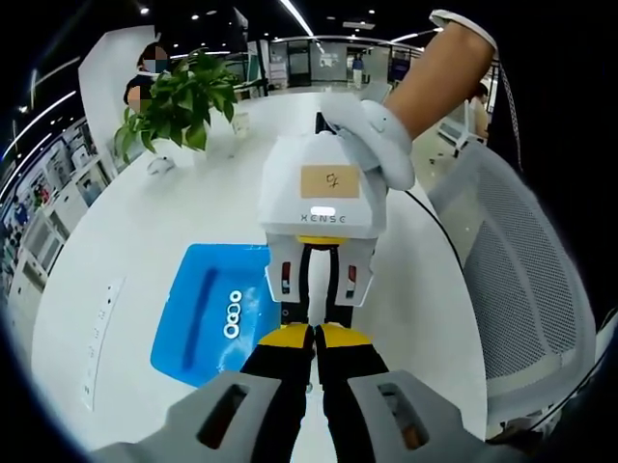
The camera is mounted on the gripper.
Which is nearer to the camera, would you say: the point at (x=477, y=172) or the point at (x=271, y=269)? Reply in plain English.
The point at (x=271, y=269).
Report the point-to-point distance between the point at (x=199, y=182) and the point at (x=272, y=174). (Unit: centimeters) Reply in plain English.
~44.2 centimeters
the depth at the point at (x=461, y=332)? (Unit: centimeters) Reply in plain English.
The camera is 18.6 centimeters from the point at (x=461, y=332).
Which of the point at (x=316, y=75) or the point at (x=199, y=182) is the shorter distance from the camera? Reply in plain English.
The point at (x=199, y=182) is in front.
